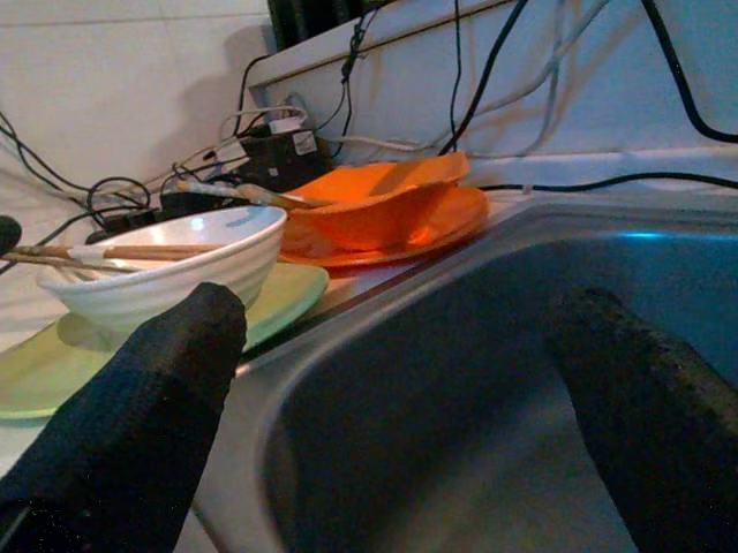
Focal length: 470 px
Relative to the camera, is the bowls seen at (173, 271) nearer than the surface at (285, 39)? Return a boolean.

true

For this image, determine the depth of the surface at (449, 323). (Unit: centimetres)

36 cm

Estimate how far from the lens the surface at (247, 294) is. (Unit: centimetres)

29 cm

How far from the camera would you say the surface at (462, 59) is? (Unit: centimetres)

52 cm

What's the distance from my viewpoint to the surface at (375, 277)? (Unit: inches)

15 in

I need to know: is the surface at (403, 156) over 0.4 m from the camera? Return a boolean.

true

